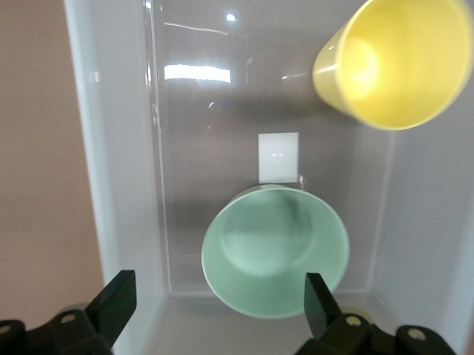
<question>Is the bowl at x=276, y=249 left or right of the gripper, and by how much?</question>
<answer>right: 0.047 meters</answer>
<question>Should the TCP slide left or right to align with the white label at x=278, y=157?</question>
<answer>right</answer>
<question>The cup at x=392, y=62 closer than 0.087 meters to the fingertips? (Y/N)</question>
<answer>N</answer>
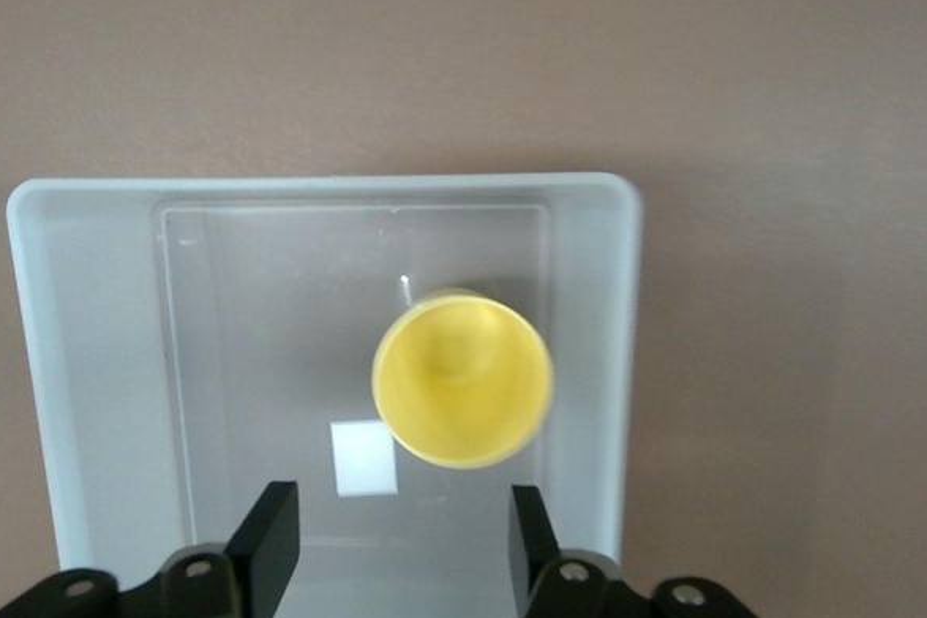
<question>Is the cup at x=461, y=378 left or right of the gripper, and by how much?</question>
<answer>right: 0.021 meters</answer>
